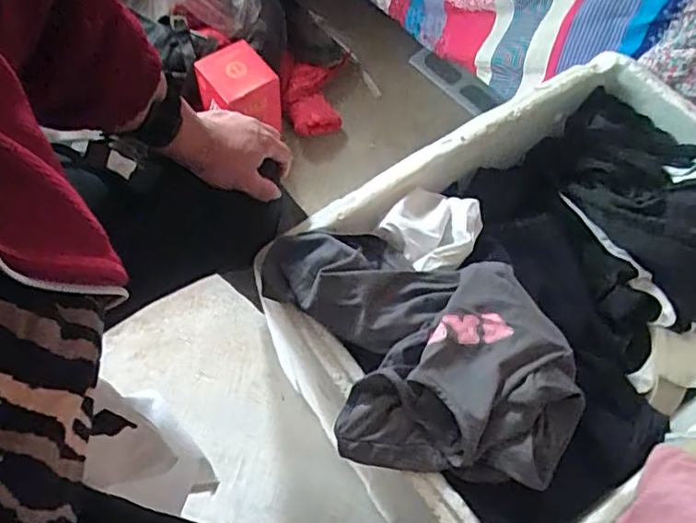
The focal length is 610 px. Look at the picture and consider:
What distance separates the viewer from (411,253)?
2.384ft

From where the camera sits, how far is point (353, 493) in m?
1.023

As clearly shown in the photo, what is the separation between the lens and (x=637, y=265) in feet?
2.622

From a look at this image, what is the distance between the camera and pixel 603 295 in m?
0.788

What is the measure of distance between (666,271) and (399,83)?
36.18 inches

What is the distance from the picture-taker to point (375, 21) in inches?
59.03

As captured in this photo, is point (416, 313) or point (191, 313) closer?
point (416, 313)

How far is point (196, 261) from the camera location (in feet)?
2.726

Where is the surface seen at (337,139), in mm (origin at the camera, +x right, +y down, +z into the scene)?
(-25, -289, 1452)

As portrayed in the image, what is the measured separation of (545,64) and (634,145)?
343mm

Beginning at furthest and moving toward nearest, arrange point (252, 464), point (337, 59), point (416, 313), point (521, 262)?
1. point (337, 59)
2. point (252, 464)
3. point (521, 262)
4. point (416, 313)

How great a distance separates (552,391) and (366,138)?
0.956 meters

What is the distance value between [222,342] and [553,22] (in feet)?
2.662

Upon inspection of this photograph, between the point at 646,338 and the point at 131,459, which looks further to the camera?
the point at 646,338

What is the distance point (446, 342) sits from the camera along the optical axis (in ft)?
2.012

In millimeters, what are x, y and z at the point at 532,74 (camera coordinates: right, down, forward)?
(355, -360, 1177)

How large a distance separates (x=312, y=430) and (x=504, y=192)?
0.523 m

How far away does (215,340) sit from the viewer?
1.161 m

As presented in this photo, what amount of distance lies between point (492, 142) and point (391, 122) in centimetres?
63.6

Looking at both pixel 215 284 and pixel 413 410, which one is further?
pixel 215 284

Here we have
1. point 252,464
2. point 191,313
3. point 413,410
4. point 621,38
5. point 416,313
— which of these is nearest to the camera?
point 413,410

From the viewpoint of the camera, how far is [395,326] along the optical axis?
63.6cm

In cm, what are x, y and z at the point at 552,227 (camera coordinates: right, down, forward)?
(26.8, -4.4, 80.0)
